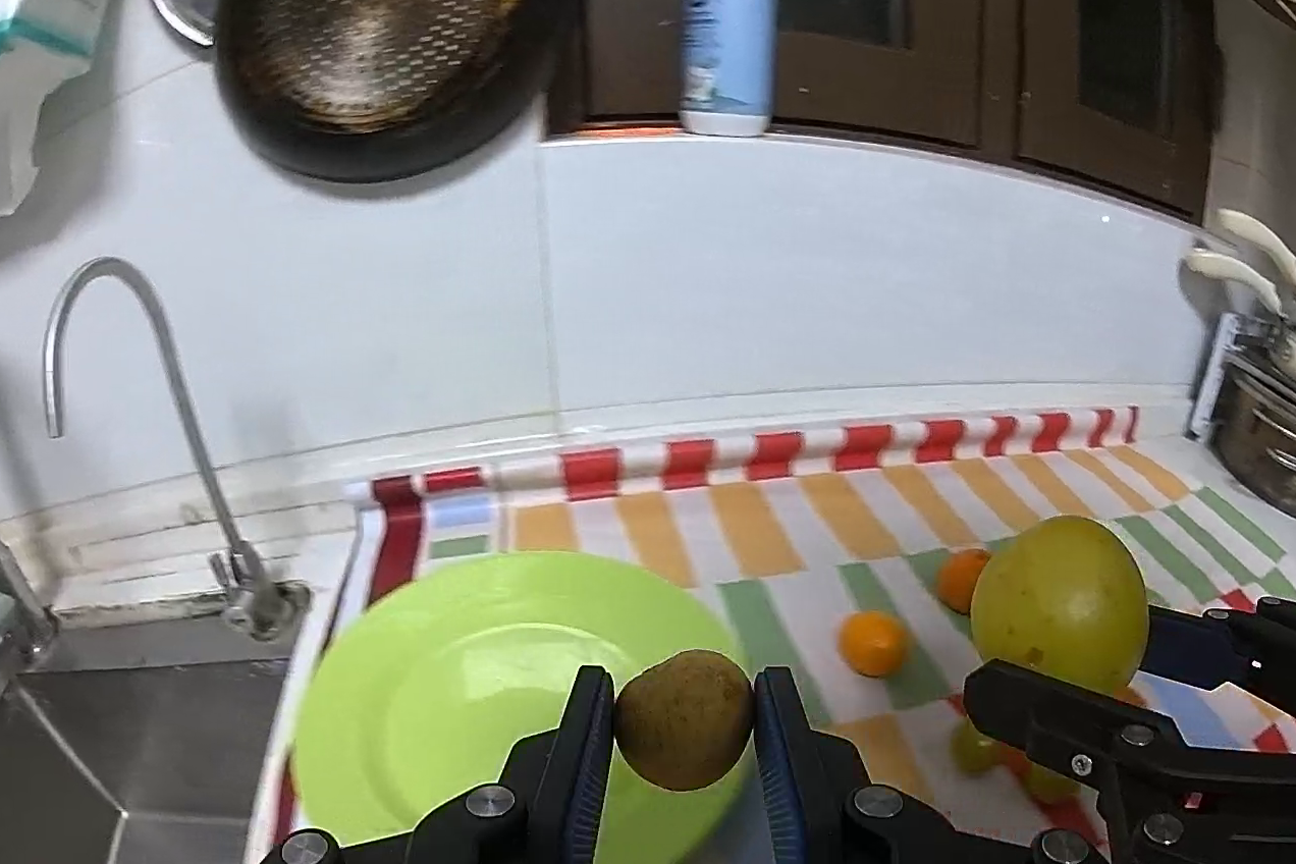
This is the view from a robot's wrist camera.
**Would a line sliding down from the top of the photo reach the small brown fruit at (684, 718) before the soap bottle at (727, 16)?**
no

**Where, left or right, would the green plate at (444, 709) be in a top-bottom flipped copy of the picture?**
left

**If a second camera were placed far out along the first camera's view direction, facing back at it, which object would it see as more distant, the small brown fruit at (684, 718) or the soap bottle at (727, 16)?**
the small brown fruit

**If the robot shifts sideways to the camera's left, does it go away from or toward the green plate at (444, 709)?**
toward

